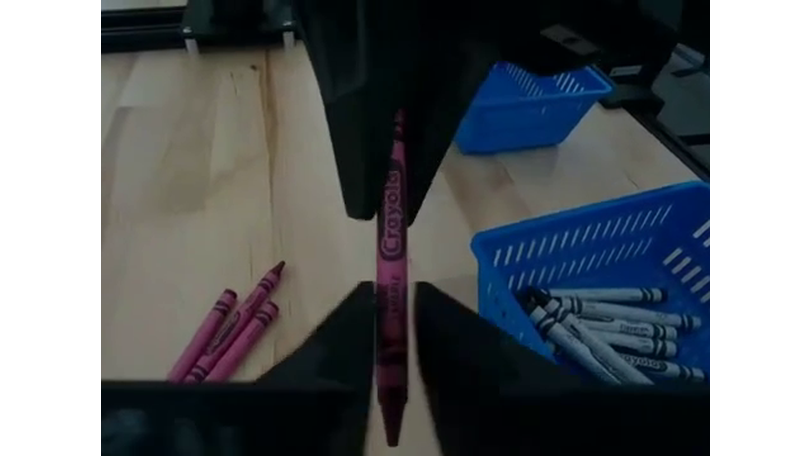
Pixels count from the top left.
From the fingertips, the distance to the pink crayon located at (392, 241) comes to 1.7 cm.
